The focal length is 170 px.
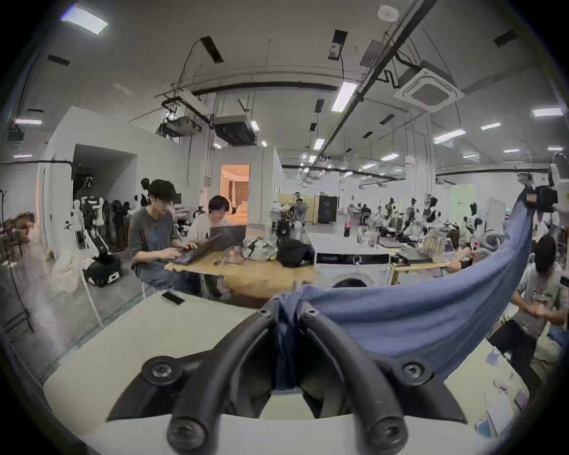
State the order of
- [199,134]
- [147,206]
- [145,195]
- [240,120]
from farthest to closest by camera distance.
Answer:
[199,134] > [240,120] > [145,195] > [147,206]

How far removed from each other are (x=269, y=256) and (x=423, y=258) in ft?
4.267

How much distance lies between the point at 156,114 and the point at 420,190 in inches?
364.99

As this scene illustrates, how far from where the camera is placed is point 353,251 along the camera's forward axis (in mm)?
1106

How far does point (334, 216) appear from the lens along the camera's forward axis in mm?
7504

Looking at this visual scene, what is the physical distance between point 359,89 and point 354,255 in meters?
3.753

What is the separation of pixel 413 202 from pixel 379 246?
14.297 ft

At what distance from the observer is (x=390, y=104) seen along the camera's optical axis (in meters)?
4.264

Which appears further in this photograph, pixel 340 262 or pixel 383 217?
pixel 383 217

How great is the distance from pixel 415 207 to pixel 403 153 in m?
2.911

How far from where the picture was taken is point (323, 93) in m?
4.526

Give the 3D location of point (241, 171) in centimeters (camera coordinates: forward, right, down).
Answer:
(571.3, -156.8, -204.3)

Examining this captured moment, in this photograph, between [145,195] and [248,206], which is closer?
[145,195]

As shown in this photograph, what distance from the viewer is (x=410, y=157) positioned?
4872mm

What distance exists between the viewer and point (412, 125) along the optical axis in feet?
14.491

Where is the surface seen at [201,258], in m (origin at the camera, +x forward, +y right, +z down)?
(1.112, -0.599, 0.218)

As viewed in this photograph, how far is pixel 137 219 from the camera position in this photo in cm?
98.8

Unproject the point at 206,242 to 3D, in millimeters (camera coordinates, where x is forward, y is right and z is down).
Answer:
(1042, -518, 98)

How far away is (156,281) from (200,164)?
16.765 ft

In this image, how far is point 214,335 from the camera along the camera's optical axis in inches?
24.49

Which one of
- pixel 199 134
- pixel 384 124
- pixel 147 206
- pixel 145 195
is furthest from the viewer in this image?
pixel 384 124

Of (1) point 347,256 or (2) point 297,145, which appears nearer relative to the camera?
(1) point 347,256

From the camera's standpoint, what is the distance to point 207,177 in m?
5.396
